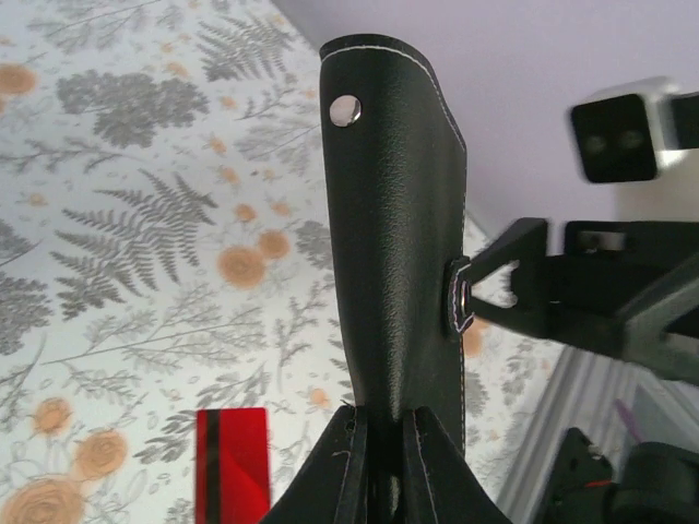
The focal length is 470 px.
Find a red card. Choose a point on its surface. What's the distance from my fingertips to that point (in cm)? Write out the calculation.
Where the fingertips would meet: pixel (386, 431), depth: about 9.5 cm
Red card: pixel (232, 448), depth: about 34.3 cm
Forward = object depth - fingertip depth = 34.3 - 9.5 = 24.8 cm
Right of the fingertips: about -10.8 cm
Down from the fingertips: about 10.2 cm
Straight-line distance = sqrt(forward^2 + right^2 + down^2) = sqrt(24.8^2 + (-10.8)^2 + 10.2^2) = 28.9 cm
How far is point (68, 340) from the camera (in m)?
0.321
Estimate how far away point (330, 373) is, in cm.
41.2
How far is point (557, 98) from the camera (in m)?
0.558
